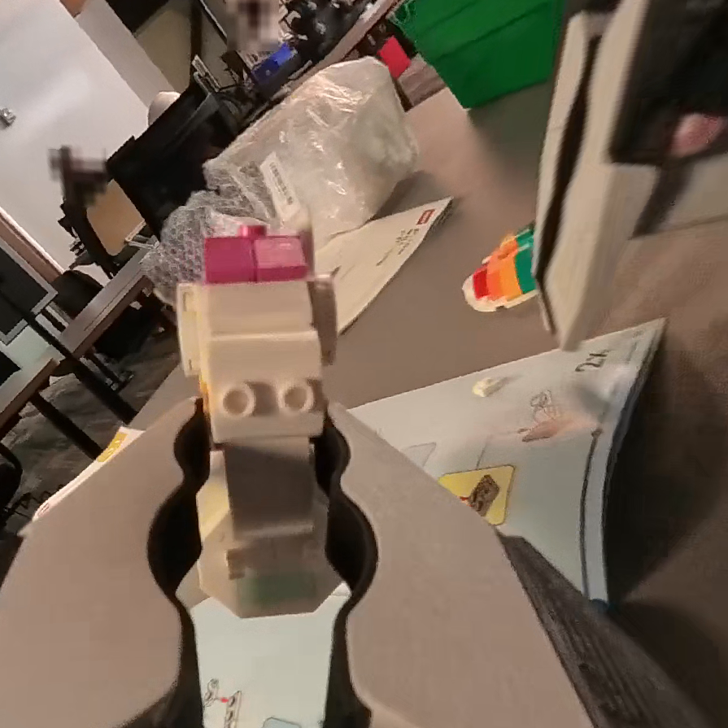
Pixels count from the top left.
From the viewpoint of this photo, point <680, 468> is 20.7 cm away.
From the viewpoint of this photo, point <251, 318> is 10.2 cm away.
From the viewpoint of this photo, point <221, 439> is 10.6 cm away.
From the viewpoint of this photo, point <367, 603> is 8.1 cm away.
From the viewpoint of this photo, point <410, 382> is 34.5 cm away.
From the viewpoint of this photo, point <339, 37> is 355.1 cm away.
